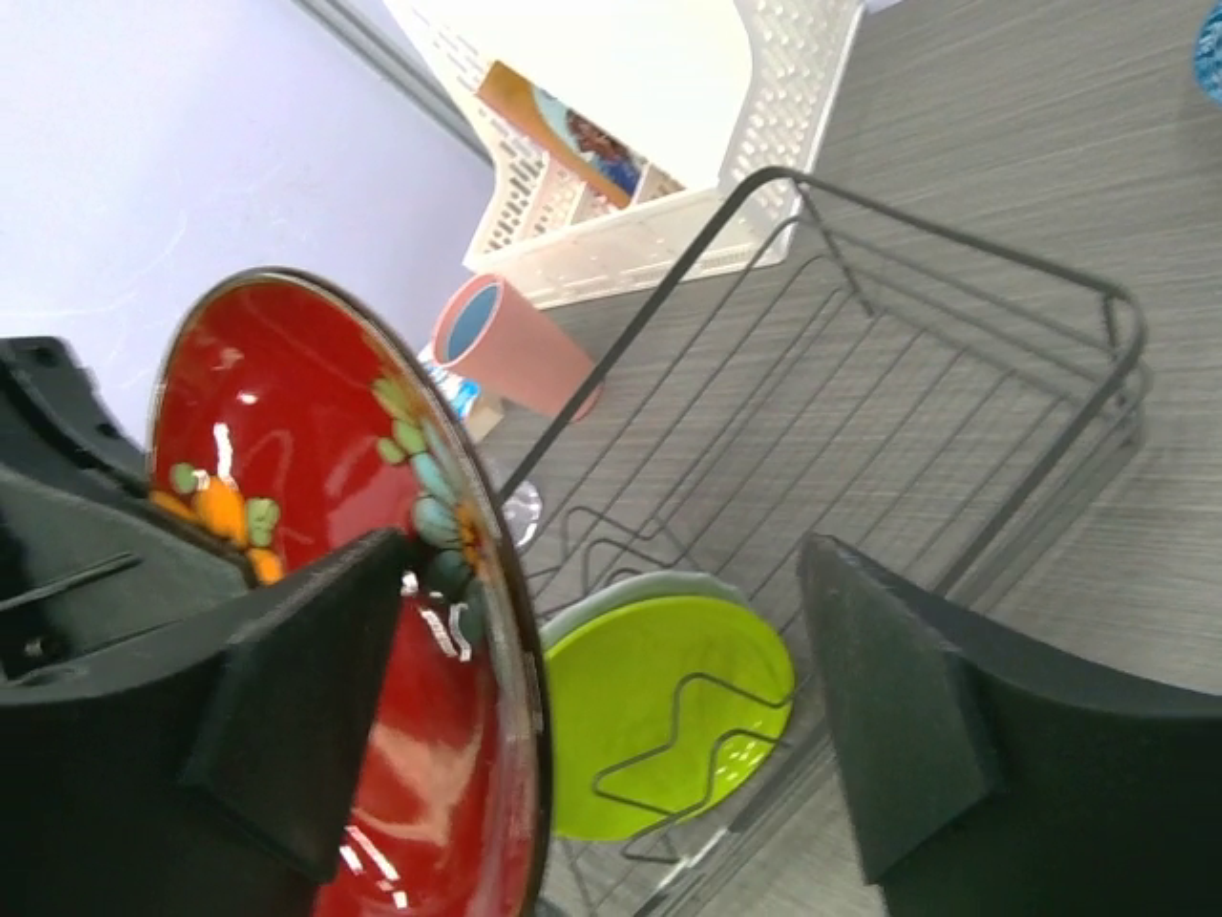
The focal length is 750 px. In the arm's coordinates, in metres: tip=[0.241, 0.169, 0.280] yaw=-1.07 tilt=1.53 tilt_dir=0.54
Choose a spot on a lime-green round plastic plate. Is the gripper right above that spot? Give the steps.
Lime-green round plastic plate: pixel (617, 669)
Spot straight below the gripper: (599, 547)
Error right in the image ≈ -0.128 m, after correcting for the viewing angle (in raw pixels, the point is right of the landing spot)
Error up in the image ≈ 0.048 m, after correcting for the viewing angle (in raw pixels, the point is below the landing spot)
Image right, in the arm's axes = (cos(yaw), sin(yaw)) = (cos(-1.07), sin(-1.07)) = (0.480, -0.877)
Image up, in the arm's axes = (-sin(yaw), cos(yaw)) = (0.877, 0.480)
Move = error right × image right + error up × image up = -0.128 × (0.480, -0.877) + 0.048 × (0.877, 0.480) = (-0.019, 0.135) m
Goal = tip + move = (0.241, 0.169) + (-0.019, 0.135) = (0.222, 0.304) m
Length of the move = √((-0.019)² + 0.135²) = 0.136 m
Lined up (within 0.02 m)? 0.136 ≥ 0.02, so no
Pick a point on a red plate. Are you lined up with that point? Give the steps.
Red plate: pixel (302, 438)
Spot straight below the gripper: (599, 547)
Error right in the image ≈ -0.050 m
Error up in the image ≈ 0.029 m
Image right, in the arm's axes = (cos(yaw), sin(yaw)) = (cos(-1.07), sin(-1.07)) = (0.480, -0.877)
Image up, in the arm's axes = (-sin(yaw), cos(yaw)) = (0.877, 0.480)
Move = error right × image right + error up × image up = -0.050 × (0.480, -0.877) + 0.029 × (0.877, 0.480) = (0.001, 0.058) m
Goal = tip + move = (0.241, 0.169) + (0.001, 0.058) = (0.242, 0.227) m
Length of the move = √(0.001² + 0.058²) = 0.058 m
Lined up (within 0.02 m)? 0.058 ≥ 0.02, so no
